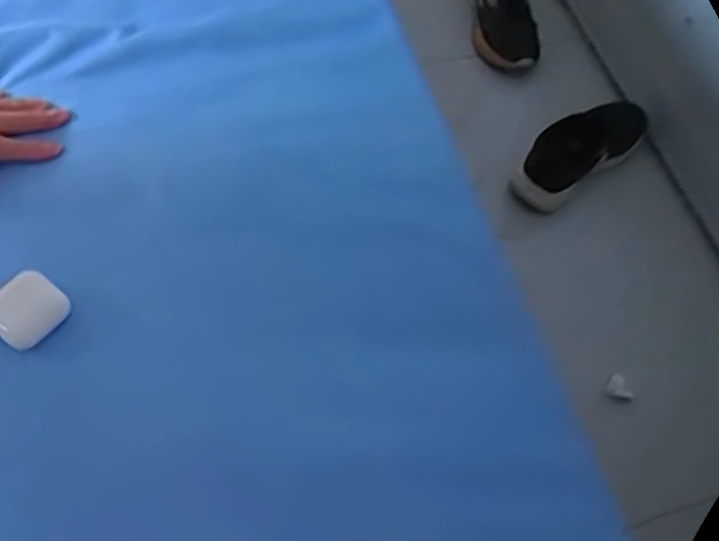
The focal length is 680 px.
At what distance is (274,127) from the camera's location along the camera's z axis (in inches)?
20.83

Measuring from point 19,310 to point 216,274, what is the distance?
126mm

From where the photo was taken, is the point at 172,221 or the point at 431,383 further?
the point at 172,221

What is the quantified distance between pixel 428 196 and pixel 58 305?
0.860ft

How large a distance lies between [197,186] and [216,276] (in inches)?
3.06

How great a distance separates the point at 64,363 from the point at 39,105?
21.3 centimetres

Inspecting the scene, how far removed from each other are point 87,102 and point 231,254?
0.599ft

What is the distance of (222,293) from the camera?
46.5 cm

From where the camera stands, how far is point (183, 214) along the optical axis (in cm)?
49.4

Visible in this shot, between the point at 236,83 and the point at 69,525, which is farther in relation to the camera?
the point at 236,83

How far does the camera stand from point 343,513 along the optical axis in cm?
40.1

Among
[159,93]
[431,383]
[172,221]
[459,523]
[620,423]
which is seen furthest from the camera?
[620,423]

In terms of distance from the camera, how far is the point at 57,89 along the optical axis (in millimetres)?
536

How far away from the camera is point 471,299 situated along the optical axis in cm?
45.8

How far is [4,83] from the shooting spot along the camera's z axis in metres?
0.545

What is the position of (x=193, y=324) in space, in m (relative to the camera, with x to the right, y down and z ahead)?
(-0.111, 0.036, 0.455)

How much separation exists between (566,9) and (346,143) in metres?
1.155

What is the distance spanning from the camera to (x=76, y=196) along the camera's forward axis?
19.68 inches

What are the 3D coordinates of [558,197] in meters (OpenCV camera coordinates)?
(0.312, -0.115, 1.066)

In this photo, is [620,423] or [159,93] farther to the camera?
[620,423]

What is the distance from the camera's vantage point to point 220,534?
400 millimetres

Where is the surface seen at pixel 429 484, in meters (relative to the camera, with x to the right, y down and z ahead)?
(0.041, 0.125, 0.398)

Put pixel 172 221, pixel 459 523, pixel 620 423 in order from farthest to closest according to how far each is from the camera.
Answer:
pixel 620 423 > pixel 172 221 > pixel 459 523
